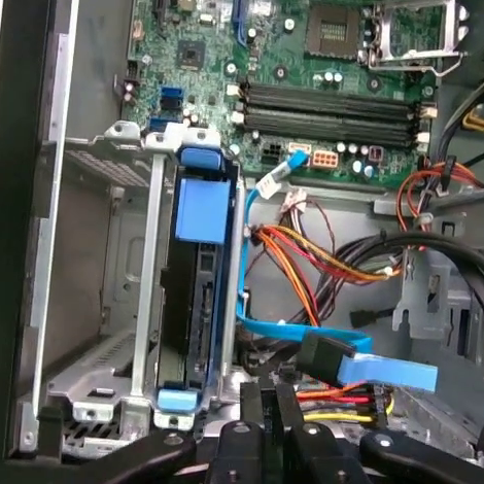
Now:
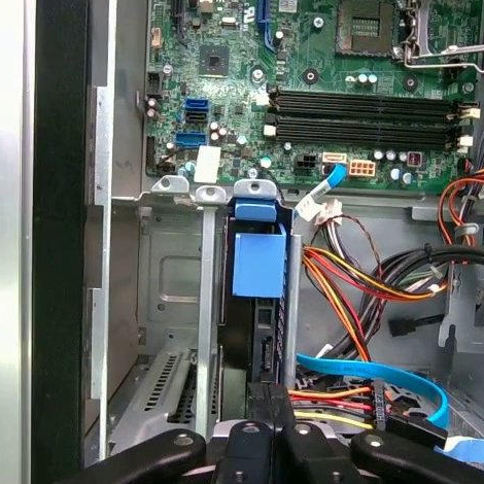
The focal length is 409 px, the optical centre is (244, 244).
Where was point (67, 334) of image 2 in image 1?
[11, 259]
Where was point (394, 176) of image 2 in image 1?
[356, 169]
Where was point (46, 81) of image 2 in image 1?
[11, 24]
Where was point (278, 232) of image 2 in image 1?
[223, 181]
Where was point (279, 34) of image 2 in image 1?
[252, 32]
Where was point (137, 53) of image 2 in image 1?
[118, 39]
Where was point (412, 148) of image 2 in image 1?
[374, 143]
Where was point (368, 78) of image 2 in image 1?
[333, 77]
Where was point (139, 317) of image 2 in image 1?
[104, 296]
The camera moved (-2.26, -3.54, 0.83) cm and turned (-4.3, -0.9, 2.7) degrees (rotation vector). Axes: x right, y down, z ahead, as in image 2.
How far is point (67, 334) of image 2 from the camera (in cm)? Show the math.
Match in image 1: (11, 259)
Lens distortion: small
Corrected for the turn = (11, 259) rotated by (4.3, 0.9, -2.7) degrees = (20, 239)
Parallax in y = 239 − 334 = -95 px
Pixels from centre = 239 − 244 = -5 px
Depth = (focal length × move down − pixels from centre × move ahead) ÷ parallax = (409 × (-3.54) − (-5) × 0.83) ÷ (-95) = (-1447.86 − (-4.15)) ÷ (-95) = -1443.71 ÷ (-95) = 15.2 cm
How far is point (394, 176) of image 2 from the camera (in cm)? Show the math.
Match in image 1: (356, 169)
Lens distortion: small
Corrected for the turn = (356, 169) rotated by (4.3, 0.9, -2.7) degrees = (360, 131)
Parallax in y = 131 − 176 = -45 px
Pixels from centre = 131 − 244 = -113 px
Depth = (focal length × move down − pixels from centre × move ahead) ÷ parallax = (409 × (-3.54) − (-113) × 0.83) ÷ (-45) = (-1447.86 − (-93.79)) ÷ (-45) = -1354.07 ÷ (-45) = 30.1 cm
